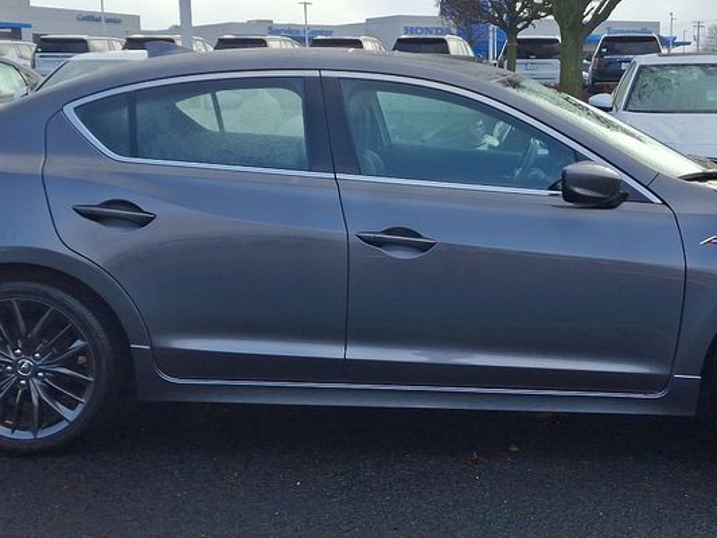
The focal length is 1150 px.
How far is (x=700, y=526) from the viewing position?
13.0 ft

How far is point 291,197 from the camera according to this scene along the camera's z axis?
4442 millimetres

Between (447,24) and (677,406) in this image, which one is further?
(447,24)

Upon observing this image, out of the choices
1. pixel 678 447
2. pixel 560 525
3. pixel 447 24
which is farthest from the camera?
pixel 447 24

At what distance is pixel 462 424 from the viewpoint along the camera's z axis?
509cm

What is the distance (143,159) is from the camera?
182 inches

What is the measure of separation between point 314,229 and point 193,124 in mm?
721

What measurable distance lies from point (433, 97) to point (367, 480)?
1525 mm

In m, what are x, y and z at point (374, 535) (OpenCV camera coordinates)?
(0.06, 0.90, 3.92)

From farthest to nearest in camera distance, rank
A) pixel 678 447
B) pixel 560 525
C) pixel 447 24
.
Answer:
1. pixel 447 24
2. pixel 678 447
3. pixel 560 525

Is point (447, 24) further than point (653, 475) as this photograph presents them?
Yes

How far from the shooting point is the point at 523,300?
4.32 meters

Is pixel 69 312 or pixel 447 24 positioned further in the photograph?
pixel 447 24

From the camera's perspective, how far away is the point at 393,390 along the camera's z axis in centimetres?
447

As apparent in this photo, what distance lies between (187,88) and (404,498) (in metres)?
1.86

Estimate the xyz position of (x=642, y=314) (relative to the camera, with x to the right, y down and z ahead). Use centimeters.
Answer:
(107, 17, 429)

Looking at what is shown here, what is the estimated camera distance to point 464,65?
4.87m

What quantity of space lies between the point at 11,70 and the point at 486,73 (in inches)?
352

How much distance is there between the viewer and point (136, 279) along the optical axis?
14.7ft

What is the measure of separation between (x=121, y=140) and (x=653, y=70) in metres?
7.45

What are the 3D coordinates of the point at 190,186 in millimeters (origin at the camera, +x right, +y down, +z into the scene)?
(-658, -325, 4517)

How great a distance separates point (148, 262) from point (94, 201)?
34cm

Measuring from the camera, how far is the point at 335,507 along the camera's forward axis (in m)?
4.17
